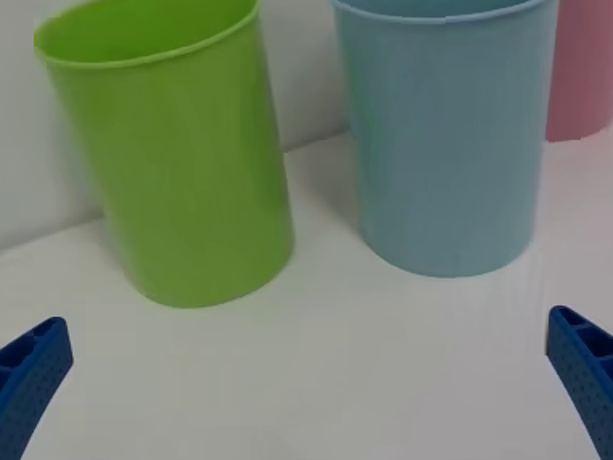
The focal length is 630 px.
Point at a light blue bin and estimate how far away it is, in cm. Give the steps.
Position in the image: (448, 111)
Opposite edges: (347, 93), (545, 120)
Apparent size = √((545 − 347)² + (120 − 93)²) = 200 px
Physical size ≈ 14.6 cm
Depth = focal length × physical size ÷ apparent size = 630 × 14.6 ÷ 200 = 46.0 cm
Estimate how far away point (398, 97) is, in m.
0.427
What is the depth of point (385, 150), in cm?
46.3
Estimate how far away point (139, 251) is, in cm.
49.6
